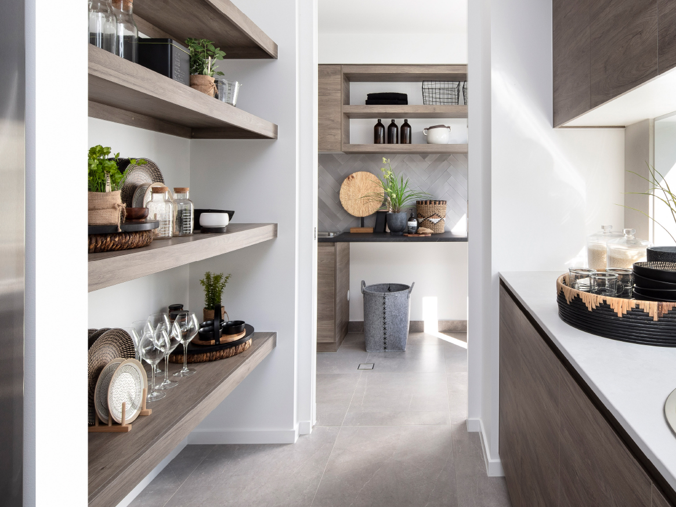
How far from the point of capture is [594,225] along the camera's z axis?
2.12 metres

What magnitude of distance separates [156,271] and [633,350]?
1.33 metres

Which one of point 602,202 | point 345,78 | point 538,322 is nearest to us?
point 538,322

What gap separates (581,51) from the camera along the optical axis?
1640 millimetres

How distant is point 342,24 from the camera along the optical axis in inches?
159

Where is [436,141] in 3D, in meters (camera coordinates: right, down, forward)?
(0.82, -0.91, 4.16)

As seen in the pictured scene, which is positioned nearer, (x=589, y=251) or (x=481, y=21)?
(x=589, y=251)

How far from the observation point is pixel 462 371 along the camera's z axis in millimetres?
3491

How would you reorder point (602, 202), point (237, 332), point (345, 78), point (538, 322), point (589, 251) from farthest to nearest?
point (345, 78), point (237, 332), point (602, 202), point (589, 251), point (538, 322)

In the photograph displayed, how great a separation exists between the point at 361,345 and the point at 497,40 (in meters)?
2.72

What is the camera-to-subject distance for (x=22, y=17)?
3.19 ft

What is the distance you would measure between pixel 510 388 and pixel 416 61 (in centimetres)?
306

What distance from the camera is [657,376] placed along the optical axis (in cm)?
89

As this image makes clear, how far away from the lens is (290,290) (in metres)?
2.69

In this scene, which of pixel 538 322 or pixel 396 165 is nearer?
pixel 538 322

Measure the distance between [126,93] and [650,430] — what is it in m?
1.60

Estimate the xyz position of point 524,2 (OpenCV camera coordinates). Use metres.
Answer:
(0.81, -1.09, 2.12)

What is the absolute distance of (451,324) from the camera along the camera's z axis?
4470 millimetres

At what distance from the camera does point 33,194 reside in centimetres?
102

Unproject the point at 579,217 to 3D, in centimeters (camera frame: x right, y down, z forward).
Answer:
(106, -16, 211)

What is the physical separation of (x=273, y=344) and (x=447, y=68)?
2590mm

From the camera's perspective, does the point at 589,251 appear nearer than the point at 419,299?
Yes

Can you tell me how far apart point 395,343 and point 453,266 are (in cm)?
89
